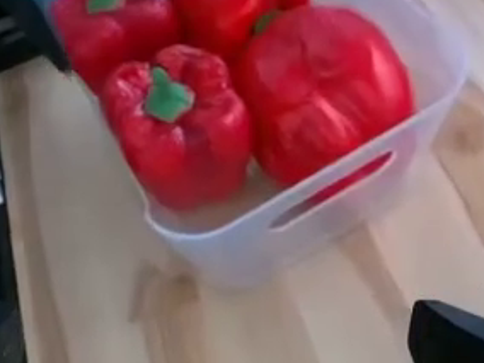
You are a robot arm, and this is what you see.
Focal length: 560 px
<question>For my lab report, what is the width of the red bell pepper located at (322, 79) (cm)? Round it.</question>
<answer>Approximately 6 centimetres.</answer>
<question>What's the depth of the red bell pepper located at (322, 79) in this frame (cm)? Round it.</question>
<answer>Somewhere near 23 centimetres.</answer>
